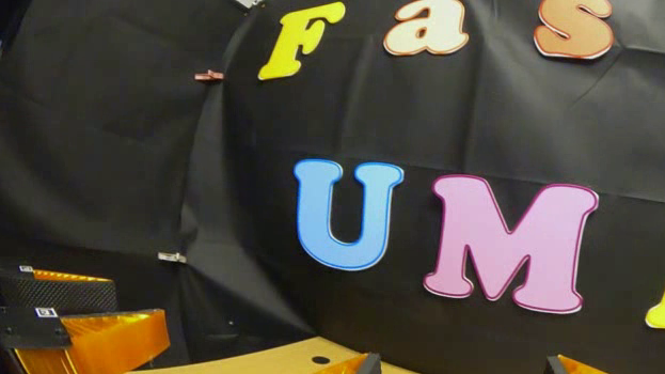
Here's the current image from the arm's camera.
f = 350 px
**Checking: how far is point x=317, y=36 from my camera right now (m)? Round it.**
1.01 m or so.

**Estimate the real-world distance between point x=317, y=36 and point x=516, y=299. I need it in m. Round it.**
I get 1.02 m.

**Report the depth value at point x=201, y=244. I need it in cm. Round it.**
Estimated at 102 cm.

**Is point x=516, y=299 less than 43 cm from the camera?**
no

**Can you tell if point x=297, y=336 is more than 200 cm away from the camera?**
no

